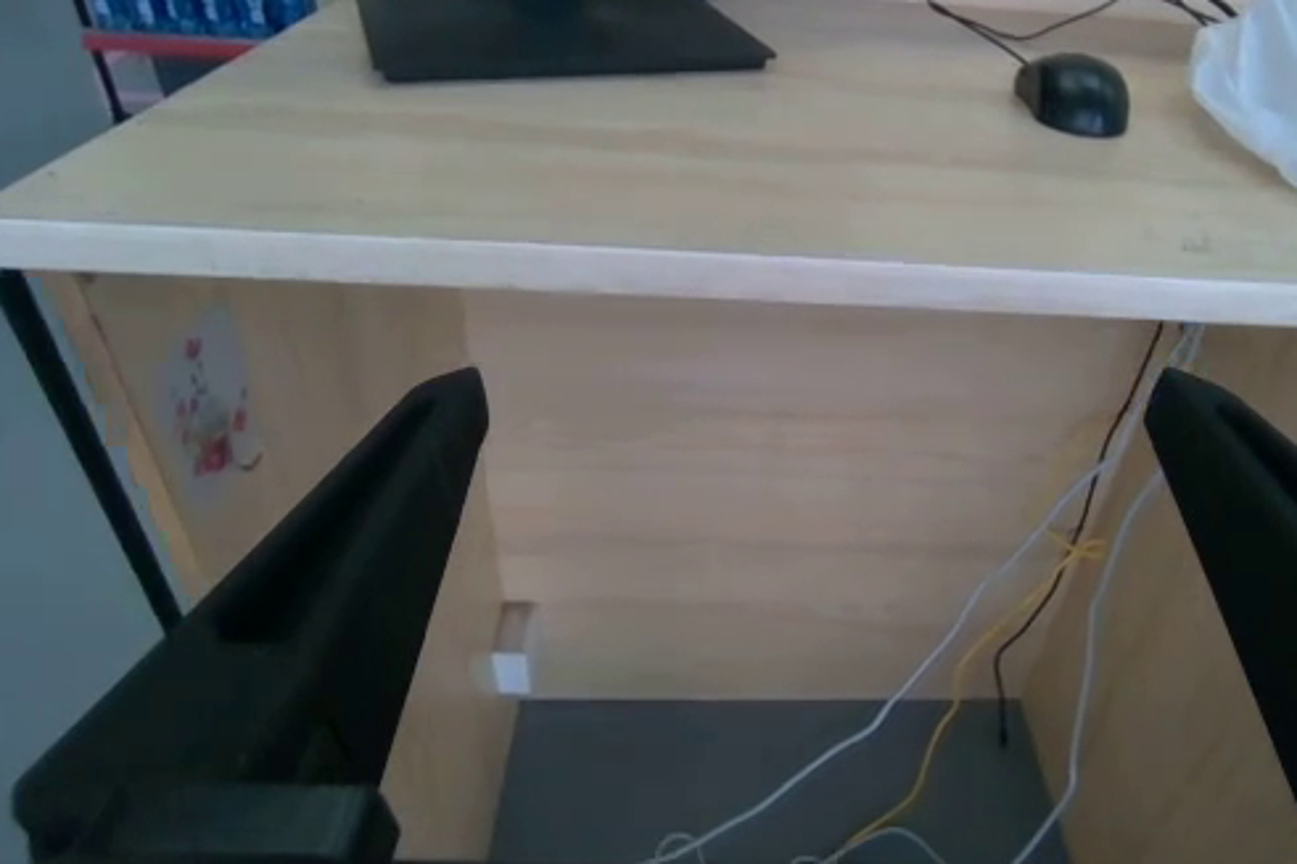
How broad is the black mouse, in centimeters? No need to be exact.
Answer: About 6 cm, judging by the image.
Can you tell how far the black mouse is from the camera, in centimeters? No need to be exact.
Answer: That's 47 cm.
